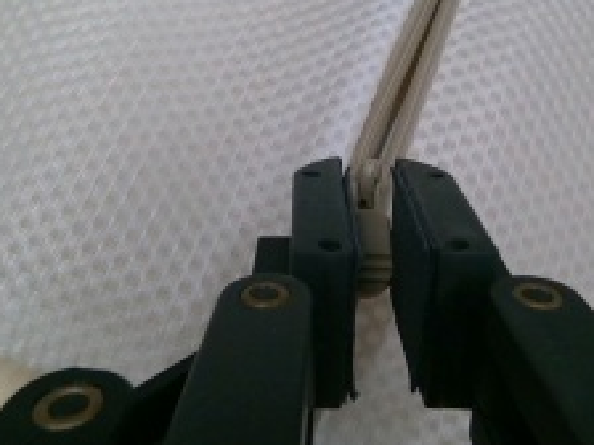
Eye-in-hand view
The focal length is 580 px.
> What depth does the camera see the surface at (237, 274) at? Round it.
5 inches
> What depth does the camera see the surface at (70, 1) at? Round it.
6 inches
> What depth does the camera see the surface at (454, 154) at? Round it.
5 inches
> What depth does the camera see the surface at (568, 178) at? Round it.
6 inches
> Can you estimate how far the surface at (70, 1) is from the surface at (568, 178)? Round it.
5 inches
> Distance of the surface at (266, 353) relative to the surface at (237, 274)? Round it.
3 inches
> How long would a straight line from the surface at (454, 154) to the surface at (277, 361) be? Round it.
4 inches
